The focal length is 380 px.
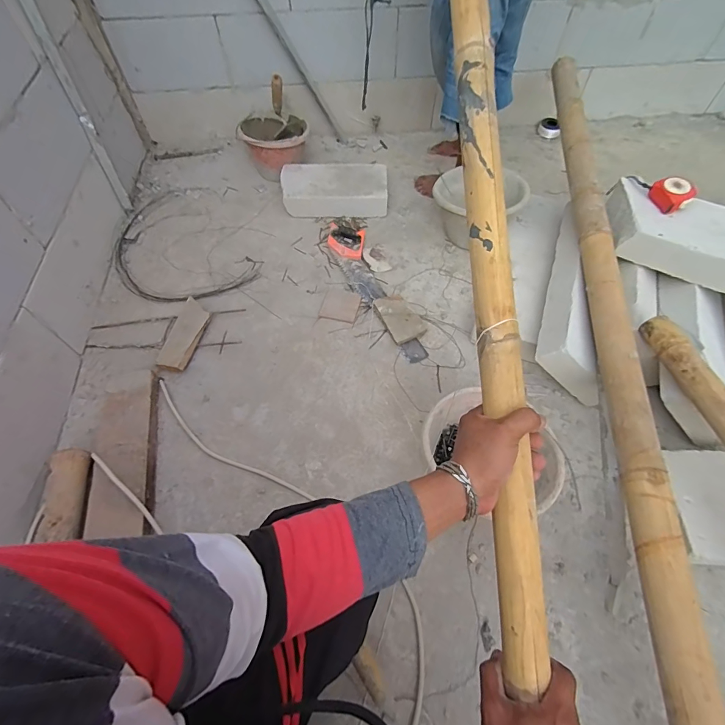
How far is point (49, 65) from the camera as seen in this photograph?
0.919 meters

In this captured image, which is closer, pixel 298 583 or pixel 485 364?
pixel 298 583

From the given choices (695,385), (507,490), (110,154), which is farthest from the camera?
(110,154)

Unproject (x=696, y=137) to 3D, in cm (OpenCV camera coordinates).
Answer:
(132.3, -89.3, 150.4)

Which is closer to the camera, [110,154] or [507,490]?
[507,490]

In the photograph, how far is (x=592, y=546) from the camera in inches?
28.63

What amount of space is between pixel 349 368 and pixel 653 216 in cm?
77.7

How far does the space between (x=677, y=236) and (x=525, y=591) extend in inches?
33.60

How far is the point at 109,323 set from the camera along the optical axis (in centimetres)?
102.0

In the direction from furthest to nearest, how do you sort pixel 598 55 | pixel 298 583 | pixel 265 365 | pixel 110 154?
pixel 598 55 → pixel 110 154 → pixel 265 365 → pixel 298 583

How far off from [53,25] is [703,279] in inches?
65.31

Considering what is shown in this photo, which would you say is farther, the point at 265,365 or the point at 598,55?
the point at 598,55

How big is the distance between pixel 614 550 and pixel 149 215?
150.8 cm

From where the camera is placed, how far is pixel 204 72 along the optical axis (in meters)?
1.276

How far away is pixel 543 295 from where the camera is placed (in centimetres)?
94.9

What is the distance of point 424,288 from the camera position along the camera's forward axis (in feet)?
3.578

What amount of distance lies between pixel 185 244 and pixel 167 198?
0.229 meters

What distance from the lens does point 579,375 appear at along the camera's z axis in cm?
80.6

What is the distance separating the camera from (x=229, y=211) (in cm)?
125.4

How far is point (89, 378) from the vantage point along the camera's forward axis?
92.6cm

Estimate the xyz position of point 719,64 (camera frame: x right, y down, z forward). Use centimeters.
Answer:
(134.2, -112.2, 142.9)

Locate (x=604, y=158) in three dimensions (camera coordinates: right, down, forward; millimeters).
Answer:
(906, -765, 1422)

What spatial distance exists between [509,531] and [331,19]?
1.500m
